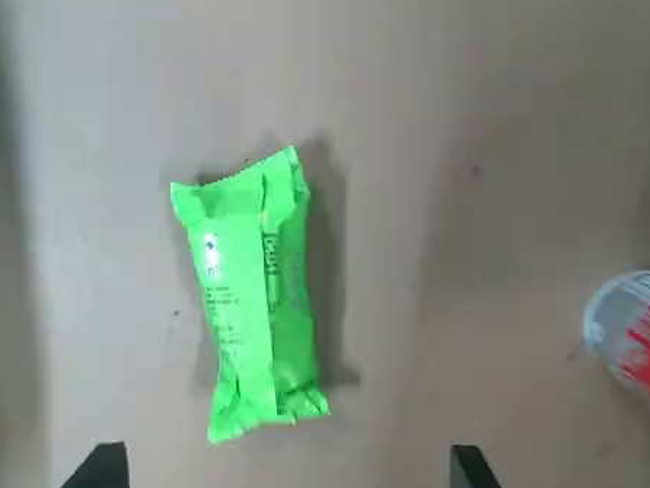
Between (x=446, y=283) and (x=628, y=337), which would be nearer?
(x=628, y=337)

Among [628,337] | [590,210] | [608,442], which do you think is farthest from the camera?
[608,442]

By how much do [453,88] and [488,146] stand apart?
3.0cm

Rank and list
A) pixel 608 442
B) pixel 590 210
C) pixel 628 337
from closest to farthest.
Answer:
pixel 628 337
pixel 590 210
pixel 608 442

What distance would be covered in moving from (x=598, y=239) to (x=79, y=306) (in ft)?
0.821

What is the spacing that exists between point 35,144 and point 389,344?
0.630 ft

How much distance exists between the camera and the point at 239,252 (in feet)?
0.753

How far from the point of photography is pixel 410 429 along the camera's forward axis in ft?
0.925

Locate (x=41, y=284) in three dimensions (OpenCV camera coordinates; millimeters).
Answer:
(-139, 20, 276)

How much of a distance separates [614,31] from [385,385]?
0.191 metres

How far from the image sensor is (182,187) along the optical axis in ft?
0.817

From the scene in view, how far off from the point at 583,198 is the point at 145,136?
0.203m

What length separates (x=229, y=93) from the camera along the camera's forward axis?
10.03 inches

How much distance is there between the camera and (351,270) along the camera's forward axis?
10.55 inches

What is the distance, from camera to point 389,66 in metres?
0.249

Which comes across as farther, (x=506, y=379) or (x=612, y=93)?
(x=506, y=379)

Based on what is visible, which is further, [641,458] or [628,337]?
[641,458]

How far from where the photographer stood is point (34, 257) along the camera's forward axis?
10.75 inches

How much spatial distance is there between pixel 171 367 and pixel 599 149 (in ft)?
0.747

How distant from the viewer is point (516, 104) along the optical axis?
25.0 centimetres

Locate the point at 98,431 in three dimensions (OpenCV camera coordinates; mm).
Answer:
(-118, 98, 290)

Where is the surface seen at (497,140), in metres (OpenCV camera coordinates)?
(0.077, -0.046, 0.253)

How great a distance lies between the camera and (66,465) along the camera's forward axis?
0.294m
